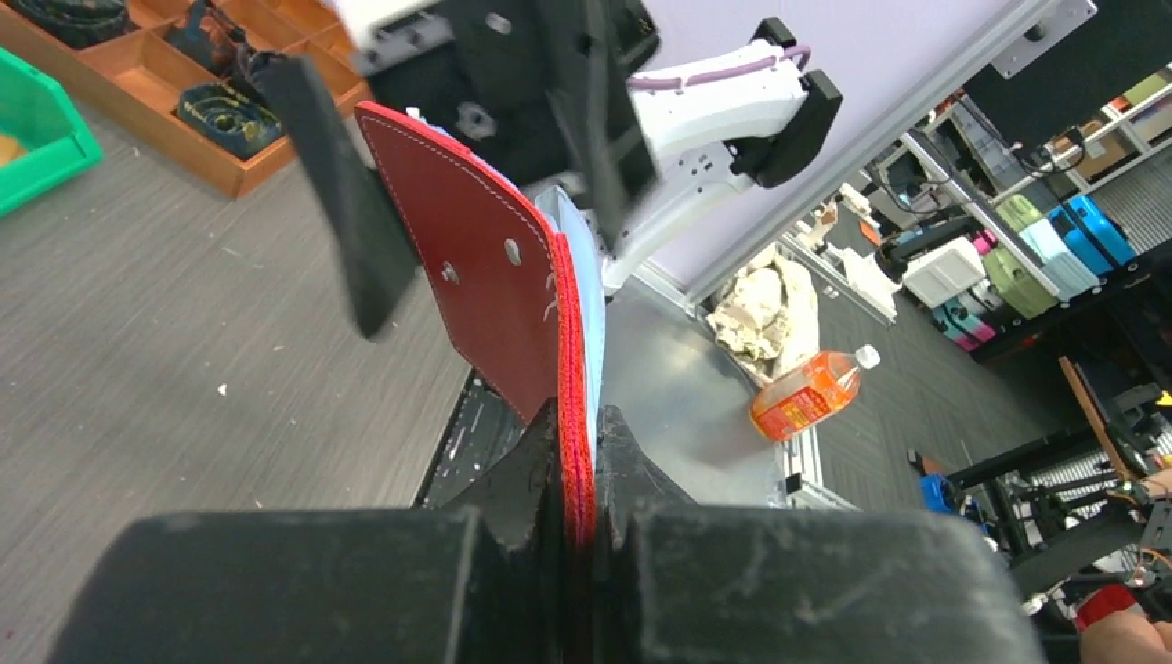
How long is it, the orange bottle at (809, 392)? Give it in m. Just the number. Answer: 0.202
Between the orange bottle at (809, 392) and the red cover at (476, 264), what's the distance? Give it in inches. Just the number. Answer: 30.4
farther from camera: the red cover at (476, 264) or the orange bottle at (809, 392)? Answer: orange bottle
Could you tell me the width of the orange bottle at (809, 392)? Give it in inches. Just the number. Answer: 3.2
